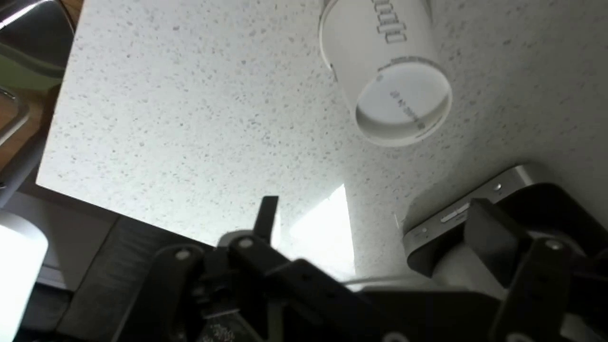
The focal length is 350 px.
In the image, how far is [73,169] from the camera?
337mm

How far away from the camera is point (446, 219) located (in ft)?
1.201

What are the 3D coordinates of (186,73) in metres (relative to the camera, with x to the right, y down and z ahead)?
(-0.093, -0.077, 0.270)

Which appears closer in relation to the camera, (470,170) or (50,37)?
(470,170)

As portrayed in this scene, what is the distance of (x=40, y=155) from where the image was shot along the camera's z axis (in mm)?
1256

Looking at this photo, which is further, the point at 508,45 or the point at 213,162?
the point at 213,162

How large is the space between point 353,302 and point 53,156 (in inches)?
13.78

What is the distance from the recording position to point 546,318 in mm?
76

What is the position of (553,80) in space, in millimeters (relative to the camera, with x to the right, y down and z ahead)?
(198, -74, 280)

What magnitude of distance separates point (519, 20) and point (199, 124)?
259 millimetres

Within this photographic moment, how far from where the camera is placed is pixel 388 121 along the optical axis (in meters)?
0.196

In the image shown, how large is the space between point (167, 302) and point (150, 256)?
1225 mm

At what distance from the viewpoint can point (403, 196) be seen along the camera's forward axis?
1.223 ft

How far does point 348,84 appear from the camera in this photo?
0.642ft

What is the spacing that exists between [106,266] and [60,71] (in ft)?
2.428

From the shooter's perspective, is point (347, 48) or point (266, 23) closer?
point (347, 48)

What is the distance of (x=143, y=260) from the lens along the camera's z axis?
119.3cm

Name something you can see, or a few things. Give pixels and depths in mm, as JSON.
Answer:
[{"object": "cup", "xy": [380, 52], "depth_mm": 181}]
